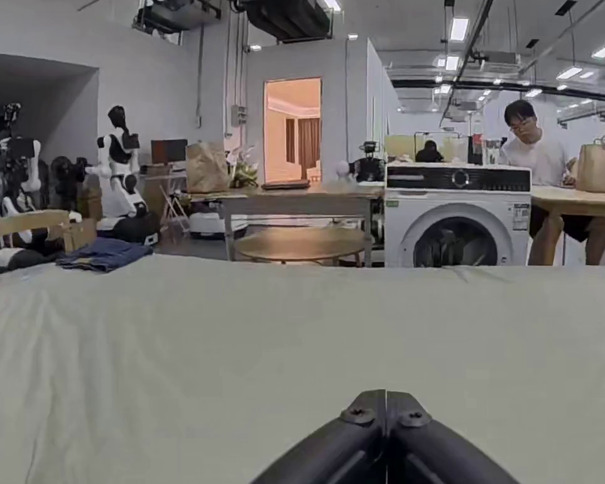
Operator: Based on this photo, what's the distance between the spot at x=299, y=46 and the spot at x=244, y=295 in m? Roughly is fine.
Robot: 6.4 meters.
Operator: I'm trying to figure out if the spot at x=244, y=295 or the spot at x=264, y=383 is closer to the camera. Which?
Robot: The spot at x=264, y=383.
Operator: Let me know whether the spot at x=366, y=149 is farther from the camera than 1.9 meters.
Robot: Yes.
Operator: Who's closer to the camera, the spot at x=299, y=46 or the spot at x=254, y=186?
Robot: The spot at x=254, y=186.
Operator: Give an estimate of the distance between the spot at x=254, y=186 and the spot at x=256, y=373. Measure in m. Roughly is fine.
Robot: 1.5 meters.
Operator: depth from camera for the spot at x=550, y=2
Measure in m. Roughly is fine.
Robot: 5.6 meters.
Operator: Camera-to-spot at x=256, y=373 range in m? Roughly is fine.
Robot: 0.5 meters.
